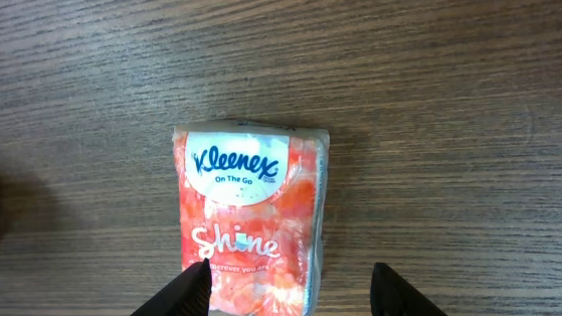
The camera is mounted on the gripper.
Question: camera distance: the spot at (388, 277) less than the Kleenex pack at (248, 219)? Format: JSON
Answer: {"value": true}

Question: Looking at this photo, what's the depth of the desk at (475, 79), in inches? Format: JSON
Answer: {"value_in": 4}

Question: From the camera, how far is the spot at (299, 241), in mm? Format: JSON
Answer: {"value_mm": 112}

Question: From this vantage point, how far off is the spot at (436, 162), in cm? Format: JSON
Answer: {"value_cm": 12}

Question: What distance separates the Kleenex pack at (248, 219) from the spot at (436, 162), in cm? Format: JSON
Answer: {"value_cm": 7}

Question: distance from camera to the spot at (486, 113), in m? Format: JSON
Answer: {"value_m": 0.11}

